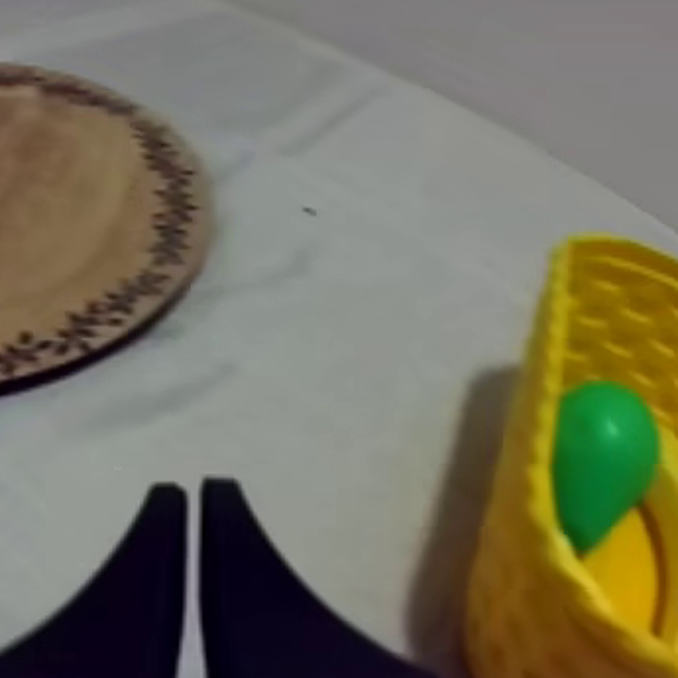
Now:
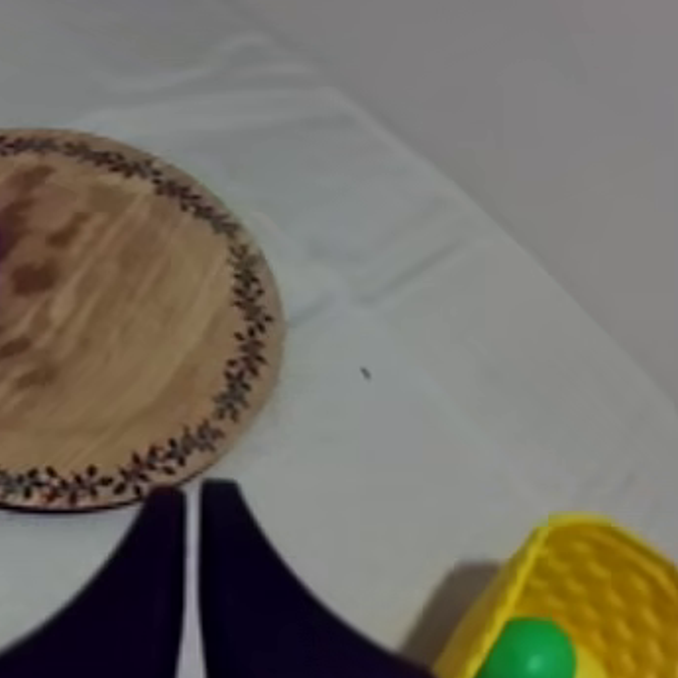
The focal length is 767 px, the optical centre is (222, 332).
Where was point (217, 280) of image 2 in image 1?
[125, 152]
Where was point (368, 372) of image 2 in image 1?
[311, 210]
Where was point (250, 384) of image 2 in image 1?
[185, 229]
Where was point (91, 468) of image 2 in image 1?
[24, 336]
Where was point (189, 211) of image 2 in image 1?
[81, 103]
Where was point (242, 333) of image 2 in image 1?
[163, 189]
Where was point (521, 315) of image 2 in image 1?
[454, 146]
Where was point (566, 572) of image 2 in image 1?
[602, 331]
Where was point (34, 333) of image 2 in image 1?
out of view
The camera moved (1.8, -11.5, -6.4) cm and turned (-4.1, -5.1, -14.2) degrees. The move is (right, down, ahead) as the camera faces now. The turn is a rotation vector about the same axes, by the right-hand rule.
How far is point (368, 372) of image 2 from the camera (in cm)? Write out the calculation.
In image 1: (311, 210)
Lens distortion: small
Corrected for the turn = (311, 210) rotated by (4.1, 5.1, 14.2) degrees = (417, 186)
Disparity in y = 186 - 372 = -186 px
Pixels from centre = 186 - 332 = -146 px
Depth = (focal length * move down - pixels from centre * move ahead) / disparity = (767 * (-11.5) - (-146) * (-6.4)) / (-186) = (-8820.5 - 934.4) / (-186) = -9754.9 / (-186) = 52.4 cm
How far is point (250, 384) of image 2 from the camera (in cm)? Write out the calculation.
In image 1: (185, 229)
Lens distortion: small
Corrected for the turn = (185, 229) rotated by (4.1, 5.1, 14.2) degrees = (286, 175)
Disparity in y = 175 - 384 = -209 px
Pixels from centre = 175 - 332 = -157 px
Depth = (focal length * move down - pixels from centre * move ahead) / disparity = (767 * (-11.5) - (-157) * (-6.4)) / (-209) = (-8820.5 - 1004.8) / (-209) = -9825.3 / (-209) = 47.0 cm
